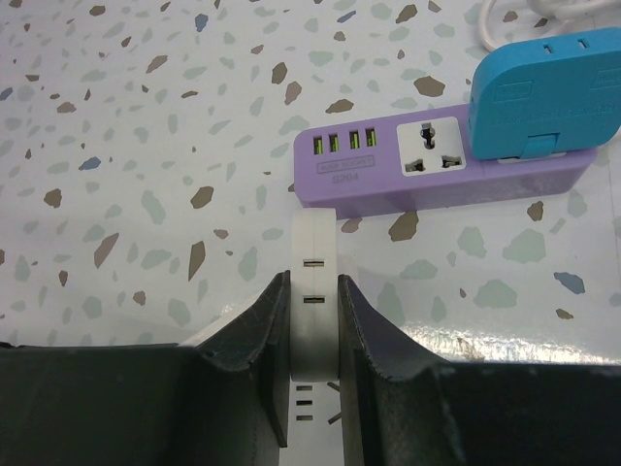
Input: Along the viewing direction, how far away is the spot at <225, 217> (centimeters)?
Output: ~25.7 cm.
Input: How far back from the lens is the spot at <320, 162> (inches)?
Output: ~8.7 in.
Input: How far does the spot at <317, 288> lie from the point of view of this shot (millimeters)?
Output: ~124 mm.
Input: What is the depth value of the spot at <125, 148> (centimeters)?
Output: ~29.8 cm.
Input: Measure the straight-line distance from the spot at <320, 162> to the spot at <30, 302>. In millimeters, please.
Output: ~230 mm.
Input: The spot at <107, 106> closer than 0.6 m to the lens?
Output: Yes.
